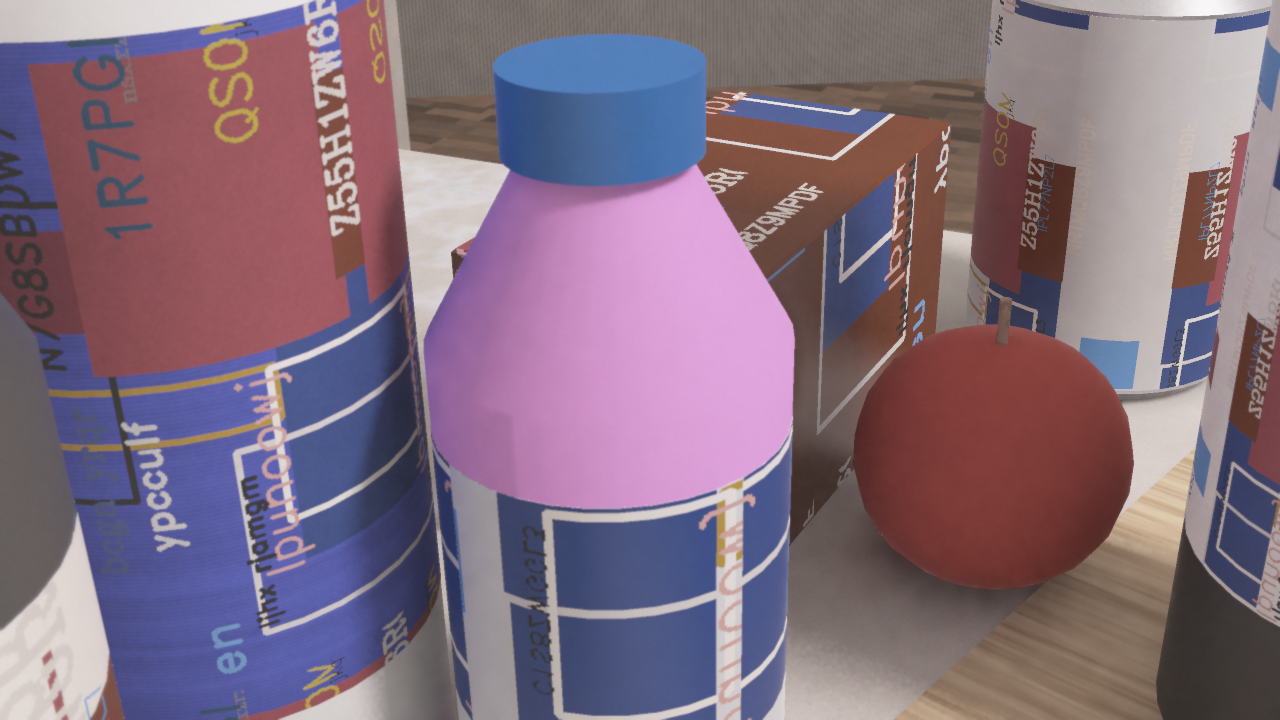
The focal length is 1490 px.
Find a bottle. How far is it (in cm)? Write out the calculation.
Position in the image: (611, 410)
Edges: (426, 377), (792, 377)
Span in pixels = 792 - 426 = 366 px
Real span ≈ 5.4 cm
Depth = focal length · real span / span in pixels = 1490 · 5.4 / 366 = 22.0 cm
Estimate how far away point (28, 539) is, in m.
0.143
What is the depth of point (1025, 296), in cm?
40.1
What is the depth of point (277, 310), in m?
0.209
